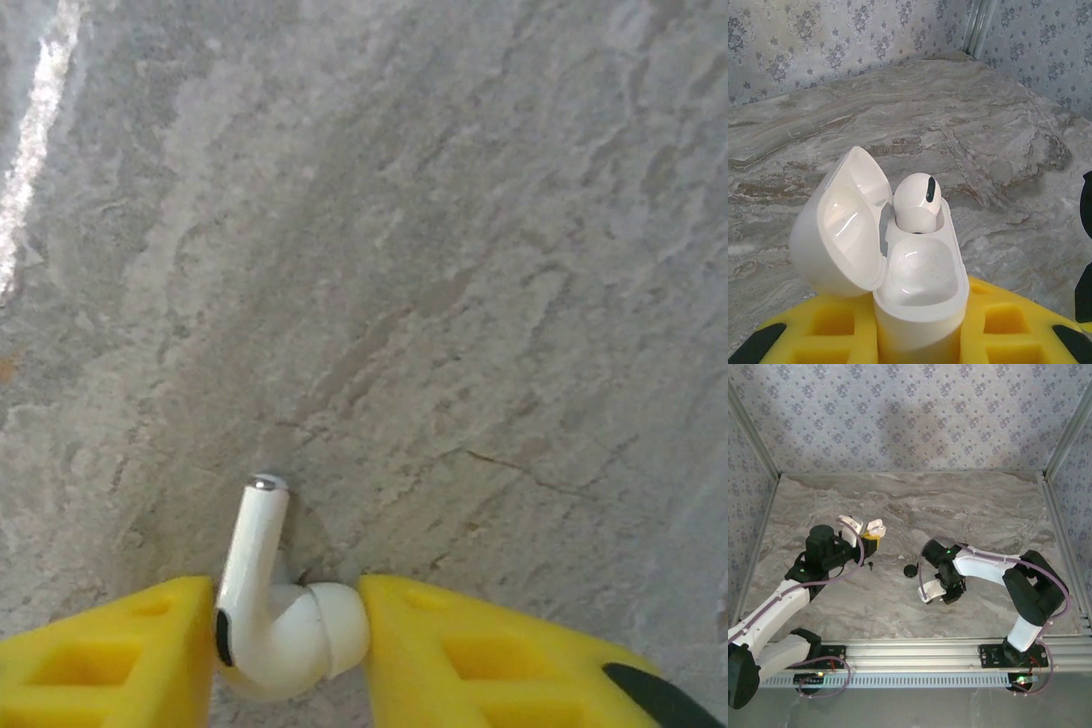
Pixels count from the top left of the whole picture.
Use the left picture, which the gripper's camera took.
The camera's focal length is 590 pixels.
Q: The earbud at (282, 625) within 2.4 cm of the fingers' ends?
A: Yes.
